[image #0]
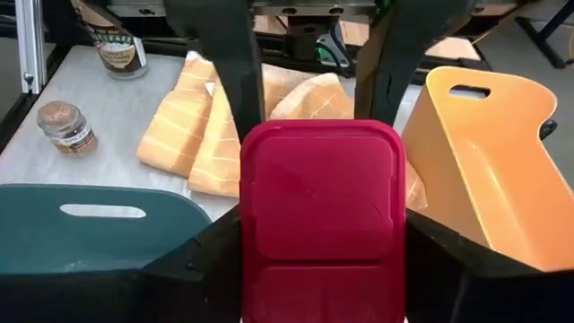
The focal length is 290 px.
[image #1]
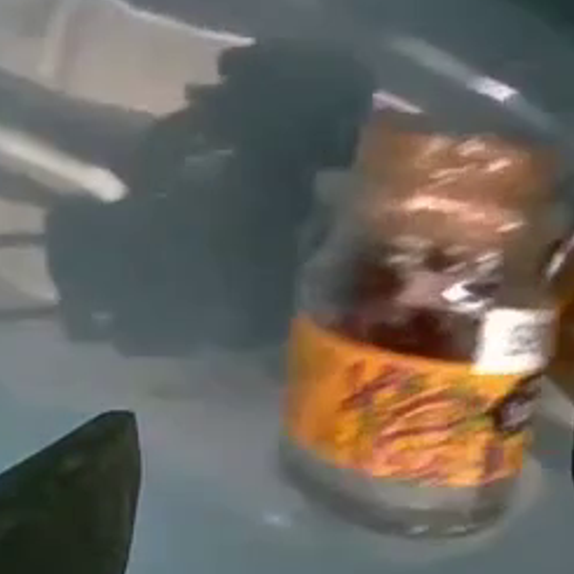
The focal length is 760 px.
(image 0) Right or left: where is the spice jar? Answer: left
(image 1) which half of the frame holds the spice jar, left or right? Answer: right
